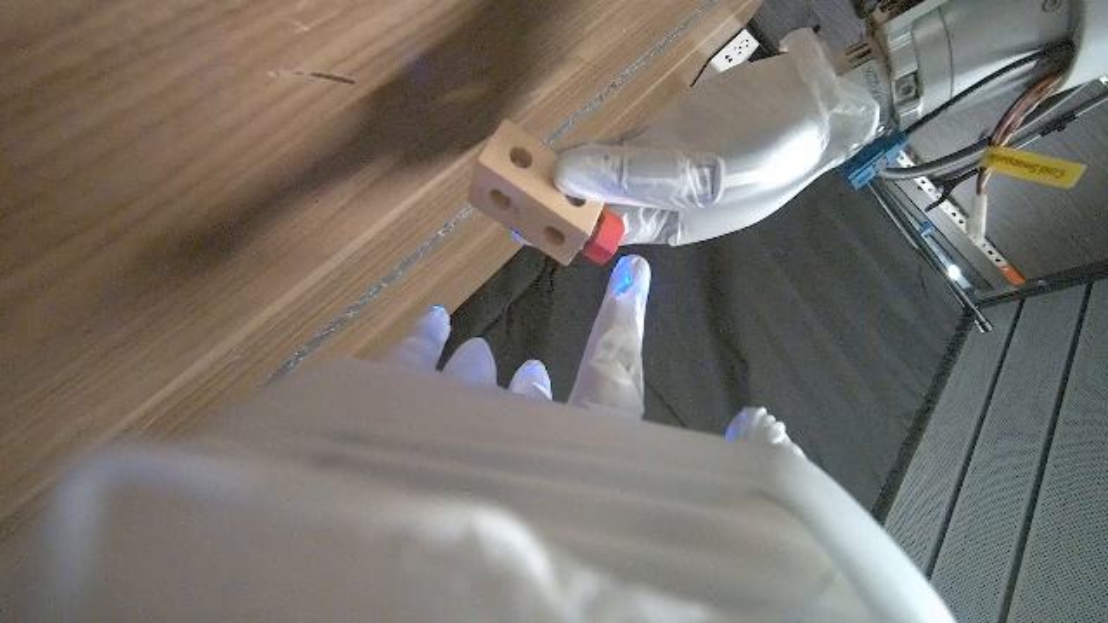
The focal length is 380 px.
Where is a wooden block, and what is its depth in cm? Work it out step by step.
Position in the image: (513, 192)
Endpoints: (480, 156), (593, 231)
Size in pixels = √((593 - 480)² + (231 - 156)²) = 136 px
Physical size ≈ 5.8 cm
Distance = focal length × physical size / size in pixels = 380 × 5.8 / 136 = 16.2 cm
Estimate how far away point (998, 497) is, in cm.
127.1
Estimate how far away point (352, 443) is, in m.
0.06
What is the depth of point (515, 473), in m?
0.06
